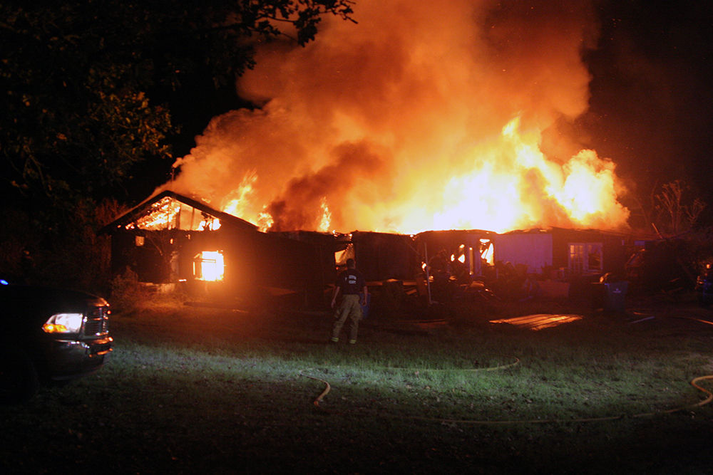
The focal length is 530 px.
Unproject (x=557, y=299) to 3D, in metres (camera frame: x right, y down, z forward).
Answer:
(7.44, 2.29, 19.53)

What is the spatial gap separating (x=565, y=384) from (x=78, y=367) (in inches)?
253

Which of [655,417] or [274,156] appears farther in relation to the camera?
[274,156]

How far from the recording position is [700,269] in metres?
23.5

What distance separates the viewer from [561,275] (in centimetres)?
2336

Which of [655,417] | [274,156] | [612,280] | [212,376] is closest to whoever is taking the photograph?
[655,417]

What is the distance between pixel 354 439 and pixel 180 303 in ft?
49.7

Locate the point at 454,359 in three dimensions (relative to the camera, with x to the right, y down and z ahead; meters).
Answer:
(1.74, 2.17, 9.40)

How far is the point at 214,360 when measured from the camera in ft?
28.8

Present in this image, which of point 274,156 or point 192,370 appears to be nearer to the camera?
point 192,370

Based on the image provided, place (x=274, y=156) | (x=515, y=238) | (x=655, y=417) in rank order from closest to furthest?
(x=655, y=417), (x=515, y=238), (x=274, y=156)

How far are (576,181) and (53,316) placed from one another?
30009 mm

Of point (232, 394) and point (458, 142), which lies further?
point (458, 142)

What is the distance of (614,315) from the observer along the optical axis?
1525 centimetres

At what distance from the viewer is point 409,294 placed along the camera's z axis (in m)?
18.9

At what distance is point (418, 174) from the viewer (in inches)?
1188

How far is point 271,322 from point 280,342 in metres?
3.37

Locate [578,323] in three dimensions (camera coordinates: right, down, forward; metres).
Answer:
(5.74, 2.23, 13.66)

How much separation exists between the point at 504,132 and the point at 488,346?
21949 millimetres

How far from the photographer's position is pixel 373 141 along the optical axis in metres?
30.4

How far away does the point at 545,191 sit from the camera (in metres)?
30.4

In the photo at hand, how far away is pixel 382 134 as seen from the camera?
99.7ft

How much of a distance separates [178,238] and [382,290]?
8.97 metres
